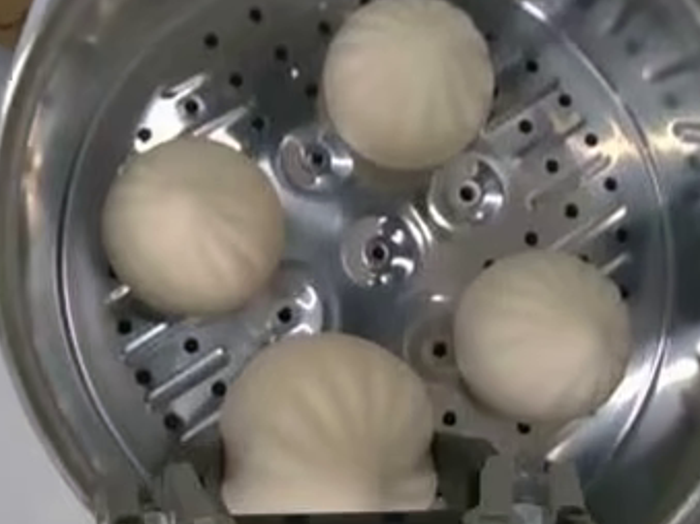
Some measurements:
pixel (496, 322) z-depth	28 centimeters
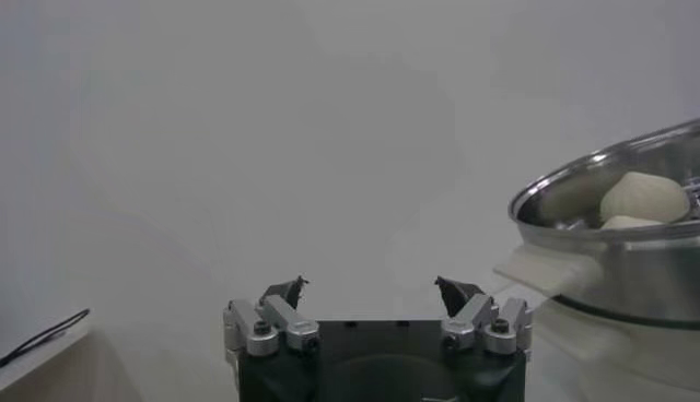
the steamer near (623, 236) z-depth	23 centimeters
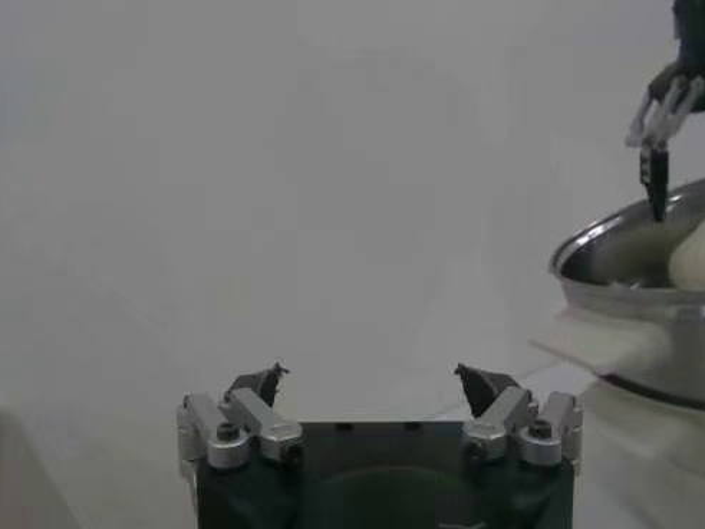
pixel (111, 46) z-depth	55 centimeters
